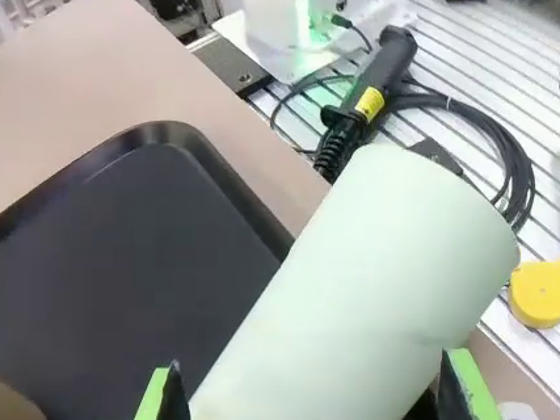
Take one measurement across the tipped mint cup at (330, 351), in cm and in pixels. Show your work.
Real size ~ 7.0 cm
Opposite edges: (257, 301), (411, 406)
Apparent size = sqrt((411 - 257)**2 + (406 - 301)**2) = 186 px
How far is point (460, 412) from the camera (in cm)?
10.7
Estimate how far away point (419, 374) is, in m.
0.161
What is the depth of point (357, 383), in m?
0.152
